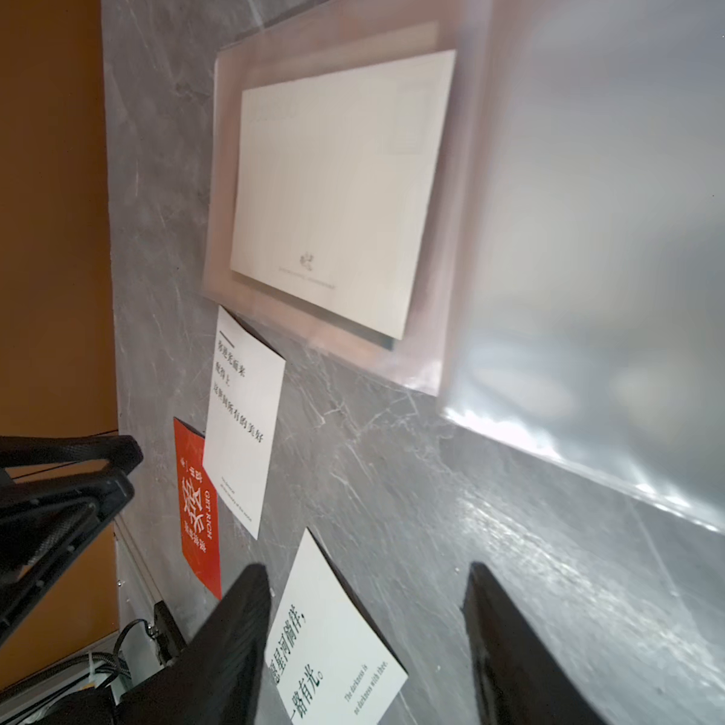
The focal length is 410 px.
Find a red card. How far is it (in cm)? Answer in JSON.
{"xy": [197, 494], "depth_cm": 38.1}
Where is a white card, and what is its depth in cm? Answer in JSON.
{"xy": [338, 678], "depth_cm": 25.2}
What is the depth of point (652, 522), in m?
0.124
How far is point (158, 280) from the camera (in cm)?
40.3
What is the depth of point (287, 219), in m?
0.206
